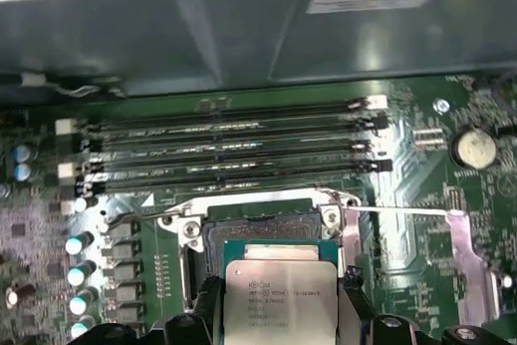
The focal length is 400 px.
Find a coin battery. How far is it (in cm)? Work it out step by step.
Location: (474, 149)
Endpoints: (452, 149), (497, 149)
Size in pixels = 497 - 452 = 45 px
True size ≈ 2.3 cm
Distance = focal length · true size / size in pixels = 400 · 2.3 / 45 = 20.4 cm
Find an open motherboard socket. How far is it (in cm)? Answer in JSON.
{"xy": [258, 230], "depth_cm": 19.8}
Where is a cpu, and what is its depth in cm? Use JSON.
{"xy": [280, 306], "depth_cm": 15.0}
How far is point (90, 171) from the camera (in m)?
0.191
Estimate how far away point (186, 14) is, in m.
0.098
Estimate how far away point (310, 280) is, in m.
0.150
